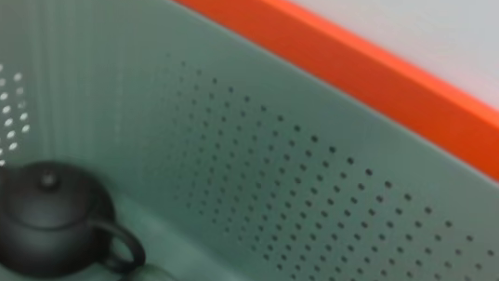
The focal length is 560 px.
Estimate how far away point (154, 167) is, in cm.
36.6
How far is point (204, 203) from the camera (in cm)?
35.6
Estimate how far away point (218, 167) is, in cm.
33.0
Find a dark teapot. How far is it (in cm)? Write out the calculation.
Location: (47, 224)
Edges: (60, 163), (60, 275)
Apparent size = 275 − 163 = 112 px
Actual size ≈ 6.8 cm
Distance = focal length × actual size ÷ apparent size = 560 × 6.8 ÷ 112 = 34.0 cm
